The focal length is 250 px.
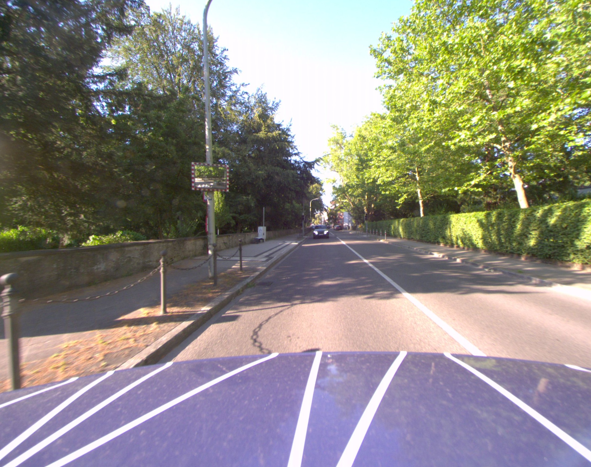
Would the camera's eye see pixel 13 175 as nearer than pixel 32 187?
Yes

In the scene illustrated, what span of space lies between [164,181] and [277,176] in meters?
16.2

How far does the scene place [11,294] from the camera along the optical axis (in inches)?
197

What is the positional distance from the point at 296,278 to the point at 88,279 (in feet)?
17.0

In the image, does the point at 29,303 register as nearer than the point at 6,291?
No

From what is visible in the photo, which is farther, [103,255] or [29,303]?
[103,255]

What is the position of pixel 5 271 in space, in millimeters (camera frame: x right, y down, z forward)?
(-5091, 662, 4892)

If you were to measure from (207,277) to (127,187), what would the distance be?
14.6 feet

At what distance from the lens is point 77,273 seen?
6211mm

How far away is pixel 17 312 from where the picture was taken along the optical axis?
16.7ft

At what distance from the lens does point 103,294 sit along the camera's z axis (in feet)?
20.6

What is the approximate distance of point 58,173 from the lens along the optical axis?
22.3ft

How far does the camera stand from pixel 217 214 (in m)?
20.2

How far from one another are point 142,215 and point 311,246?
1106 cm

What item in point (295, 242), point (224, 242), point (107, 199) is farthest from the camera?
point (295, 242)

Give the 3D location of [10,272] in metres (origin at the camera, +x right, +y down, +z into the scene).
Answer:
(-5.09, 0.68, 4.97)

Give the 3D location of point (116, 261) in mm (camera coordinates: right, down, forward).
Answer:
(-4849, 755, 7236)

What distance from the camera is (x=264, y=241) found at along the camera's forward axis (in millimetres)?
20855

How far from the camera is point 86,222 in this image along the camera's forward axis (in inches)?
309

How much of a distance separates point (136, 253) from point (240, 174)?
17.3 metres

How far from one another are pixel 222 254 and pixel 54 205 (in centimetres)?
664

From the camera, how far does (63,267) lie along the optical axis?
5854 mm

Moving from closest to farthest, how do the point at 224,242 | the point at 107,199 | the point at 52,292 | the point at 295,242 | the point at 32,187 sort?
1. the point at 52,292
2. the point at 32,187
3. the point at 107,199
4. the point at 224,242
5. the point at 295,242
